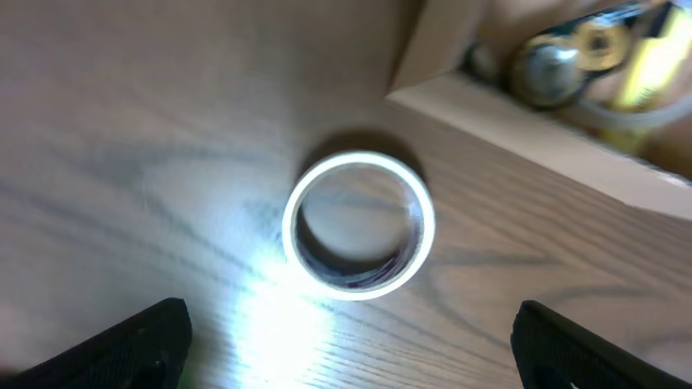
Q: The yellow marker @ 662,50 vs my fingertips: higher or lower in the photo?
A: higher
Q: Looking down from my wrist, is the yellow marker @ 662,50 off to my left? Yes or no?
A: no
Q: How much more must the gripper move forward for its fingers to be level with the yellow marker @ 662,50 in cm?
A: 15.9
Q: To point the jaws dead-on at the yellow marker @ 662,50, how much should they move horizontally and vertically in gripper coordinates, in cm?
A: right 19.1 and up 5.8
